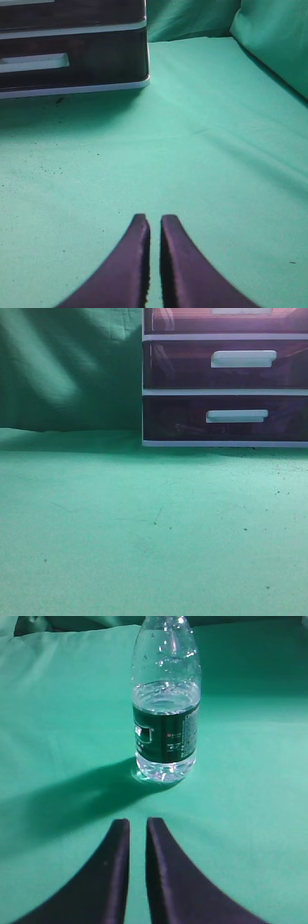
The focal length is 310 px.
The tabletop at pixel (24,744) or the surface at (217,628): which one is farther away from the camera?
[a] the surface at (217,628)
[b] the tabletop at pixel (24,744)
Answer:
[a]
If I'm looking through this camera, how far away is the surface at (16,704)?
[a] 0.452 m
[b] 0.858 m
[c] 0.238 m
[d] 0.125 m
Answer:
[a]
The surface at (262,734) is how far from the camera?
[a] 0.381 m
[b] 0.218 m
Answer:
[a]
